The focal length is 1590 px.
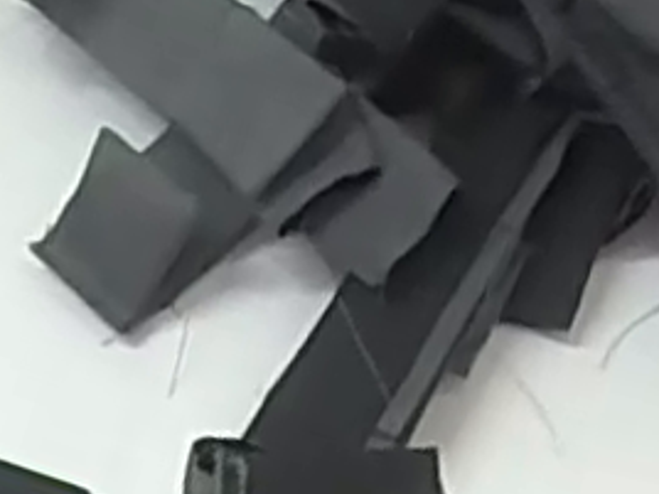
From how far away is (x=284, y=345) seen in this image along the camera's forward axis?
19.76 inches

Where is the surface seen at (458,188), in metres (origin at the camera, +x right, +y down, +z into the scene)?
(0.041, -0.019, 0.502)

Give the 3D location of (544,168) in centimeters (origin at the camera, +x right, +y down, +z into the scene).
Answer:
(7.0, -2.6, 51.2)

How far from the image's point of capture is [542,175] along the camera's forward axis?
51.1cm

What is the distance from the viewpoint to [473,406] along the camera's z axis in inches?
19.12

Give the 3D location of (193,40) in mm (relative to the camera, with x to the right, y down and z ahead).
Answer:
(-45, -68, 536)

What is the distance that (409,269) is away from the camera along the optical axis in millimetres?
490

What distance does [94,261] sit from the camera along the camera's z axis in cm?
51.8

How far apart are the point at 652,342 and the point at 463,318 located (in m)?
0.068

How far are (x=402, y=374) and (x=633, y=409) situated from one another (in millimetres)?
78

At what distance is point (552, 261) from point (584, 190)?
1.12 inches

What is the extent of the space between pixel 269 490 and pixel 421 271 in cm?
23.6

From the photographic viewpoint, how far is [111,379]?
504 mm

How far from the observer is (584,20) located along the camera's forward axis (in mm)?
496

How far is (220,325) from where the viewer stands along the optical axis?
51.4 cm

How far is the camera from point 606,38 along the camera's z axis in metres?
0.493
